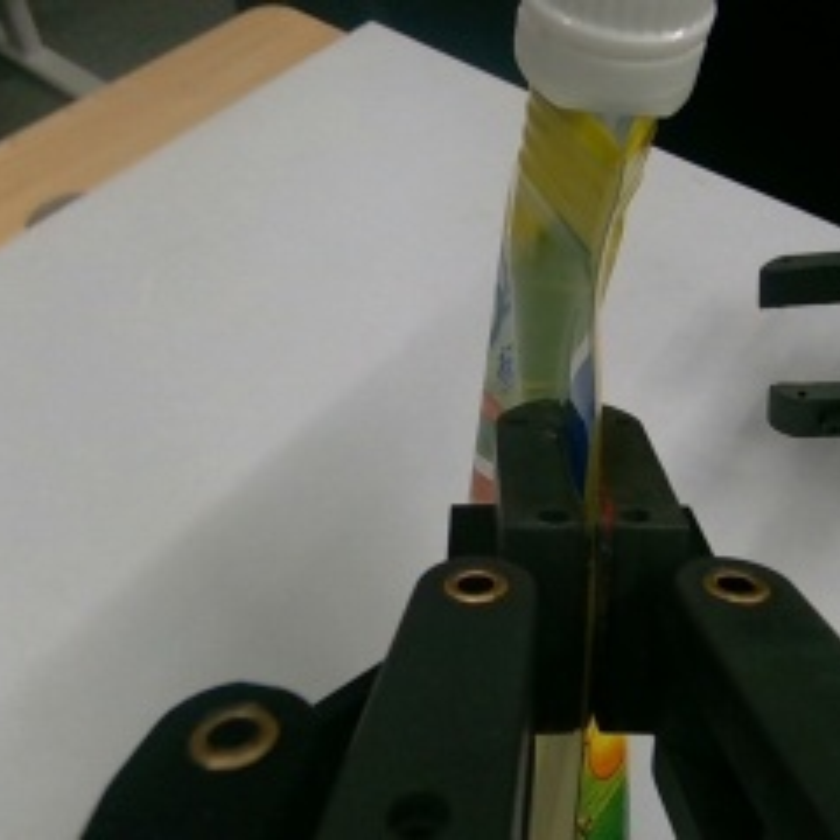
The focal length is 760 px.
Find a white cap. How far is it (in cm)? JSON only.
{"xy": [607, 50], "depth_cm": 8.5}
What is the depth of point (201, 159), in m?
0.414
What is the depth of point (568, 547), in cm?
8.1
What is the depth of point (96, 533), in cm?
28.5
